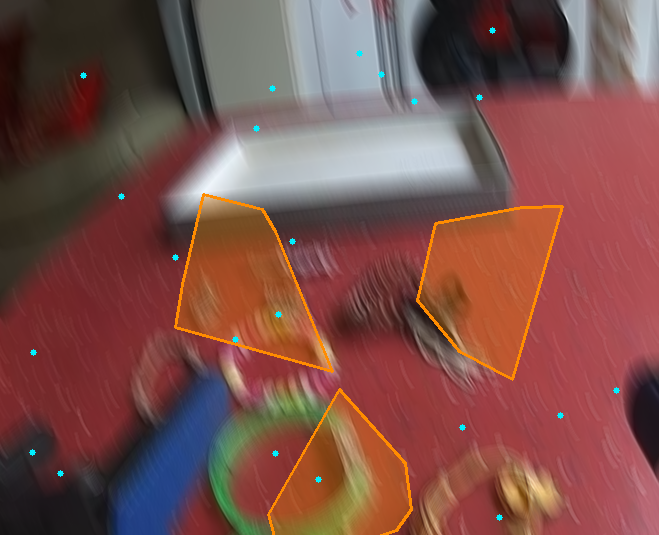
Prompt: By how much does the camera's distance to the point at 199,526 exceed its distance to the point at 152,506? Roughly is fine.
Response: 114mm

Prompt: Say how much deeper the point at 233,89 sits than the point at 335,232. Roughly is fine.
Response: 862mm

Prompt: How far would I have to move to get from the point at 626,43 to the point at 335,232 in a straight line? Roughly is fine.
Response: 1426mm

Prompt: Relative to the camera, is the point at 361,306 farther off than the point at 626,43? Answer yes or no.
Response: No

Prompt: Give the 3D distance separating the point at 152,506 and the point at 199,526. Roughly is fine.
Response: 140mm

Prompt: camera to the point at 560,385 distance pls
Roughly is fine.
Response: 213mm

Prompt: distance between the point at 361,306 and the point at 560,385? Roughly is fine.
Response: 128mm

